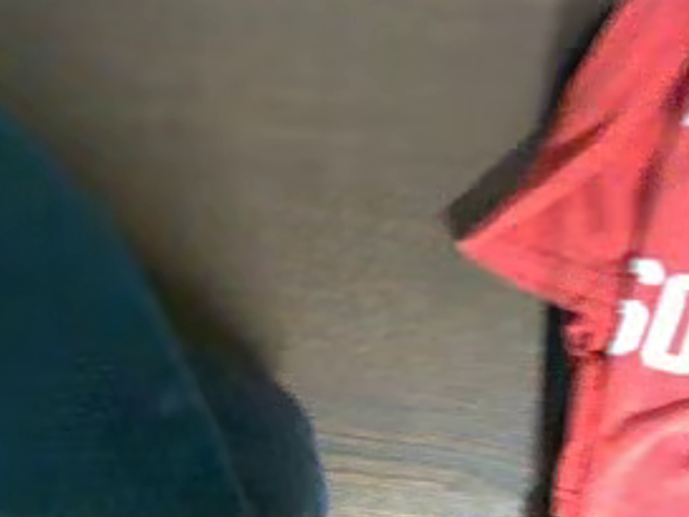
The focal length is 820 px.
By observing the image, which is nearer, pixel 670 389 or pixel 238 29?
pixel 670 389

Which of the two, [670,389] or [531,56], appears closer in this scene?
[670,389]

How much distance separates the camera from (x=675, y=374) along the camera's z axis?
42.8 cm

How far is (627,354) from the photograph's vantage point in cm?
42.7

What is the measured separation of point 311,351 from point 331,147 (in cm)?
11.3

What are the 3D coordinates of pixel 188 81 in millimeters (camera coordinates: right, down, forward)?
(-88, -98, 457)

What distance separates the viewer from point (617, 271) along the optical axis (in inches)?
17.22

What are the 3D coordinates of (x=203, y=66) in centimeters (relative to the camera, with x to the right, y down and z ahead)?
(-8.0, -10.6, 45.9)

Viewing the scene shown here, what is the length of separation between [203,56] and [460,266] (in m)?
0.184

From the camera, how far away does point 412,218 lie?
1.502 feet

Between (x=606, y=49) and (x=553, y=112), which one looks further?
(x=553, y=112)

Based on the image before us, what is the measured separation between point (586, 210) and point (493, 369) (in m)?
0.097

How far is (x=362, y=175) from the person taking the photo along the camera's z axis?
0.459 m

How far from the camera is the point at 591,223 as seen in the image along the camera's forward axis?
446 millimetres

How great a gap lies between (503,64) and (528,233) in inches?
3.87

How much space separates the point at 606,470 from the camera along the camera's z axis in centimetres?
41.7

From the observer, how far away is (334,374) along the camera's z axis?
44.2 centimetres

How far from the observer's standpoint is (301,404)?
0.438 m

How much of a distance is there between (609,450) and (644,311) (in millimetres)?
72

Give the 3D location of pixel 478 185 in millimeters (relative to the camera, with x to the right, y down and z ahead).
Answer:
(72, -39, 464)

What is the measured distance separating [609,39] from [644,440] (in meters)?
0.206
